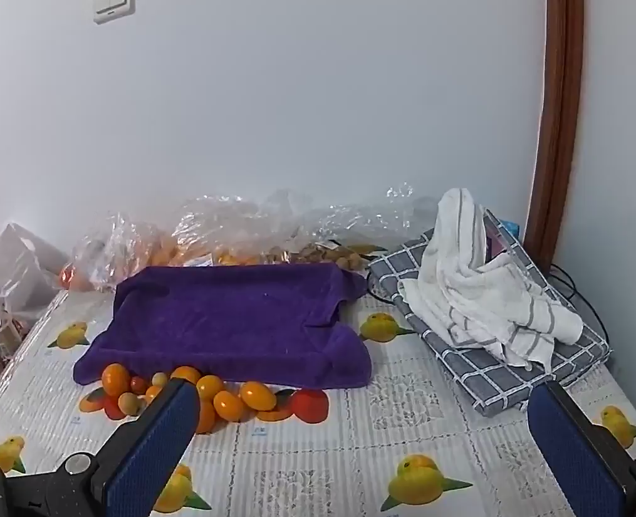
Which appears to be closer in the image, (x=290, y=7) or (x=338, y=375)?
(x=338, y=375)

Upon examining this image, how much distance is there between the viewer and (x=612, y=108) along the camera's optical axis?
1.439ft

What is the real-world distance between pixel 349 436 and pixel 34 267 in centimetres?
73.1

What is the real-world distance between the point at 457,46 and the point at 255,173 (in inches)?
16.46

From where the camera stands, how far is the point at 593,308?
535 mm

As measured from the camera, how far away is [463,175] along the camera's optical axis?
2.190 ft

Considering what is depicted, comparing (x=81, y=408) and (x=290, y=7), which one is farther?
(x=290, y=7)

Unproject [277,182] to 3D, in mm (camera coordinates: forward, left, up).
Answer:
(685, 73, 137)

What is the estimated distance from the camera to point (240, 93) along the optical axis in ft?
1.996

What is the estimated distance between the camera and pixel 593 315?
0.534 meters

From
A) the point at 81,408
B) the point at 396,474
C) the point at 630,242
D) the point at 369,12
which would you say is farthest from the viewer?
the point at 369,12

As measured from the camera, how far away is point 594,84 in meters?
0.471

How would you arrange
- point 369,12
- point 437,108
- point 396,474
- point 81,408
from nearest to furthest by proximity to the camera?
point 396,474 < point 81,408 < point 369,12 < point 437,108

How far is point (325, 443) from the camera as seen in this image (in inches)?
14.23

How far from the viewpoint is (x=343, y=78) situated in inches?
23.38

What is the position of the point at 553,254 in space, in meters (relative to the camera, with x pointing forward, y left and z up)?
(0.675, -0.472, 0.011)

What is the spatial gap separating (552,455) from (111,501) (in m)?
0.106

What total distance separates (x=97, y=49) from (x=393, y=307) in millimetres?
704

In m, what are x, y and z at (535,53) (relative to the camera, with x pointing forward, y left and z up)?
(0.543, -0.378, 0.378)

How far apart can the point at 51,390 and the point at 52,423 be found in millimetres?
64

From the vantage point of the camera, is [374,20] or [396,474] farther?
[374,20]

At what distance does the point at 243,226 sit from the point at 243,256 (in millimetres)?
52

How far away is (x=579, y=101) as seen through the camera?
525 mm
